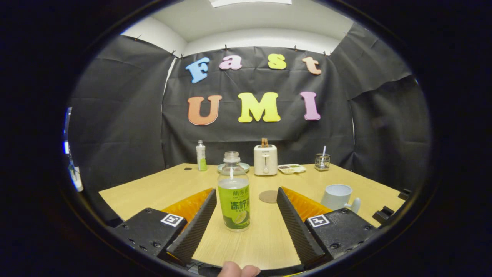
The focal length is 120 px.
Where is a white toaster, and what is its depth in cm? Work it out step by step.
Position in the image: (265, 160)
Edges: (254, 160), (277, 160)
Apparent span = 277 - 254 = 23 px
Physical span ≈ 11.8 cm
Depth = focal length × physical span / apparent span = 120 × 11.8 / 23 = 61.6 cm
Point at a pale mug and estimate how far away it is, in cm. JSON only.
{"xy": [337, 197], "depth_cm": 18.9}
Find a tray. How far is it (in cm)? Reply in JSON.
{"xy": [291, 168], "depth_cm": 66.0}
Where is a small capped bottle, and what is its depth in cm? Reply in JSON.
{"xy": [201, 155], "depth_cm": 68.7}
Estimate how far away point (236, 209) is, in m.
0.19
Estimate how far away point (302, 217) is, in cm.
7.7
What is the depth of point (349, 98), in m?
0.83
